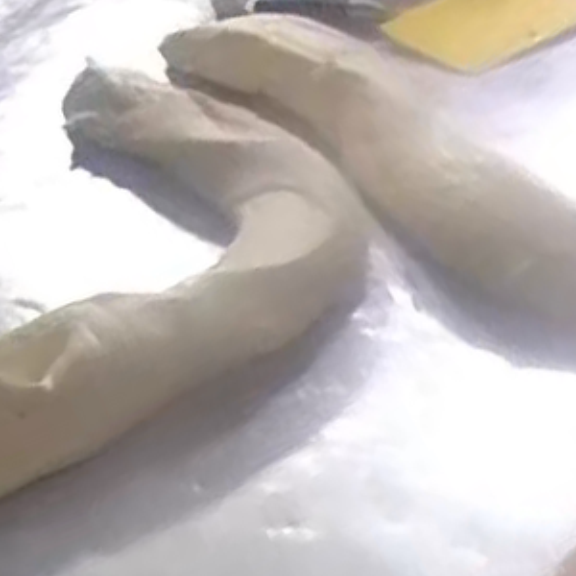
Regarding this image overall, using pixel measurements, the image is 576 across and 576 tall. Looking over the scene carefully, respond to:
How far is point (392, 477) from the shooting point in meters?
0.625

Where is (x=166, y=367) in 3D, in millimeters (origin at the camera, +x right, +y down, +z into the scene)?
(-66, 43, 664)

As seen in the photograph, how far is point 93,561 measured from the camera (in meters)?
0.606

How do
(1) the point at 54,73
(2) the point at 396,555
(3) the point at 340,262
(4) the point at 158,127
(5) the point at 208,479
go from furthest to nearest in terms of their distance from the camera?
(1) the point at 54,73 > (4) the point at 158,127 > (3) the point at 340,262 > (5) the point at 208,479 > (2) the point at 396,555

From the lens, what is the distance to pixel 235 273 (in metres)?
0.690

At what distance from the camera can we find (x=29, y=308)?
0.811m

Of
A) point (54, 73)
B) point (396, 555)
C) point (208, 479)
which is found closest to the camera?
point (396, 555)

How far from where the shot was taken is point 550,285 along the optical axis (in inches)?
26.58

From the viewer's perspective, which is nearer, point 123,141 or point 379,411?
point 379,411

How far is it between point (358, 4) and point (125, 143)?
0.881 ft

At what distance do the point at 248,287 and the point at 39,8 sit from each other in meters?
0.584

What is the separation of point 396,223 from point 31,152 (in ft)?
1.077

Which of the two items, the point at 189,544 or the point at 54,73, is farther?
the point at 54,73

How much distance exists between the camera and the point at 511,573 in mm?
555

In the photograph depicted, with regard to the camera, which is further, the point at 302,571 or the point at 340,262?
the point at 340,262

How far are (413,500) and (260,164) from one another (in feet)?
0.877

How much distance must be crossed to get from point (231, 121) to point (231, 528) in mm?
312

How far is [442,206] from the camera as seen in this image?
769 millimetres

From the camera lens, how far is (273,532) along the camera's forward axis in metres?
0.609

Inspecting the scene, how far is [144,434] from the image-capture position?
2.167 ft

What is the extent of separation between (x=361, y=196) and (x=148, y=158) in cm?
16.7

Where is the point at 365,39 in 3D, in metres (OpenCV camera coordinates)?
(0.062, -0.199, 0.988)

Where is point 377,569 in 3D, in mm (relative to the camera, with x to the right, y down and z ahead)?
(42, 131, 576)
